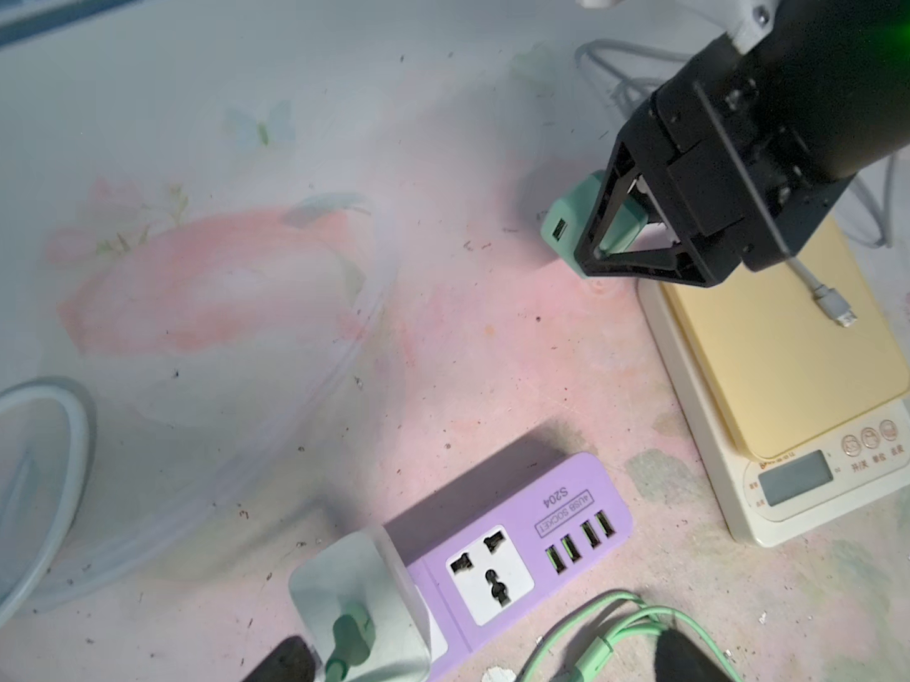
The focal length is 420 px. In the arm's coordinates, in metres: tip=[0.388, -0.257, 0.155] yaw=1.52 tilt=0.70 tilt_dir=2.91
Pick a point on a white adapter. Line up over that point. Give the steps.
White adapter: pixel (387, 584)
Where the gripper would land: (448, 566)
Offset right in the image: about -0.024 m
Offset up in the image: about 0.003 m
Image right, in the arm's axes = (cos(yaw), sin(yaw)) = (cos(1.52), sin(1.52)) = (0.051, 0.999)
Image up, in the arm's axes = (-sin(yaw), cos(yaw)) = (-0.999, 0.051)
Move = offset right * image right + offset up * image up = -0.024 * (0.051, 0.999) + 0.003 * (-0.999, 0.051) = (-0.004, -0.024) m
New position = tip + move = (0.388, -0.257) + (-0.004, -0.024) = (0.384, -0.281) m
Distance to move = sqrt((-0.004)^2 + (-0.024)^2) = 0.024 m
Lined up before moving (within 0.02 m)? 0.024 >= 0.02, so no
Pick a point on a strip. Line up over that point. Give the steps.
Strip: pixel (513, 550)
Where the gripper would land: (448, 566)
Offset right in the image: about 0.033 m
Offset up in the image: about 0.006 m
Image right, in the arm's axes = (cos(yaw), sin(yaw)) = (cos(1.52), sin(1.52)) = (0.051, 0.999)
Image up, in the arm's axes = (-sin(yaw), cos(yaw)) = (-0.999, 0.051)
Move = offset right * image right + offset up * image up = 0.033 * (0.051, 0.999) + 0.006 * (-0.999, 0.051) = (-0.004, 0.033) m
New position = tip + move = (0.388, -0.257) + (-0.004, 0.033) = (0.384, -0.224) m
Distance to move = sqrt((-0.004)^2 + 0.033^2) = 0.033 m
Lined up before moving (within 0.02 m)? 0.033 >= 0.02, so no
